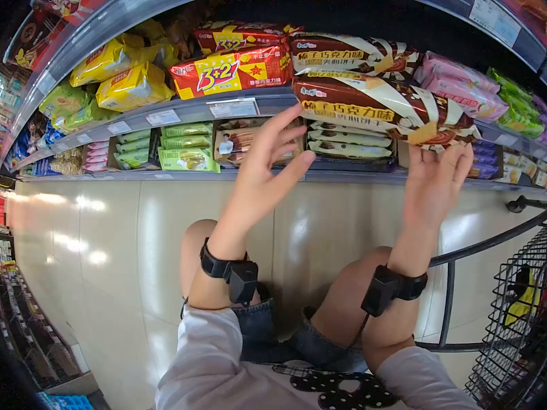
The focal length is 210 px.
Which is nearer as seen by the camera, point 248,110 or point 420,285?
point 420,285

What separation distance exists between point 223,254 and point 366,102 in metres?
0.23

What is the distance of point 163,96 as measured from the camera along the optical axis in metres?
0.27

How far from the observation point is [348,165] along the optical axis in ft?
1.67

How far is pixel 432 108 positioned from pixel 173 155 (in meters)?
0.58

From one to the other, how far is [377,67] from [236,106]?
225 mm

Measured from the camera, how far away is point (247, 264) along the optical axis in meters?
0.25

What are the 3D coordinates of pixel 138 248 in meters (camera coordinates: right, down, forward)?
(-1.737, 0.576, 2.261)

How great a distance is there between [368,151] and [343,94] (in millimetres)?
310

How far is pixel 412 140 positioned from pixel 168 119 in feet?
1.24

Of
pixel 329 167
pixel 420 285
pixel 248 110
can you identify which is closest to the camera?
pixel 420 285

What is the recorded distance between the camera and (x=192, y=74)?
23.9cm

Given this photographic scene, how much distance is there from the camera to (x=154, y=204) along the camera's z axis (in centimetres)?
186.5

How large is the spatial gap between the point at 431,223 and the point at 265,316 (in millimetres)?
373

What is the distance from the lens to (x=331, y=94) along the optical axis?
0.17 m

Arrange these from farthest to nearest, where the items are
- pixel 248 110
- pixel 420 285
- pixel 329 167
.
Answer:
pixel 329 167, pixel 248 110, pixel 420 285

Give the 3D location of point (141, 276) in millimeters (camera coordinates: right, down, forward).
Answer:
(-1935, 1061, 2498)

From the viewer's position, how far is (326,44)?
0.689ft

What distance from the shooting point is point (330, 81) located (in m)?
0.16

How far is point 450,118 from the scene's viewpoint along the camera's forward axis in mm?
124

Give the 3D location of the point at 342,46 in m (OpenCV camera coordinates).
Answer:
(0.088, -0.210, 0.208)

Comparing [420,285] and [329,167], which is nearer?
[420,285]
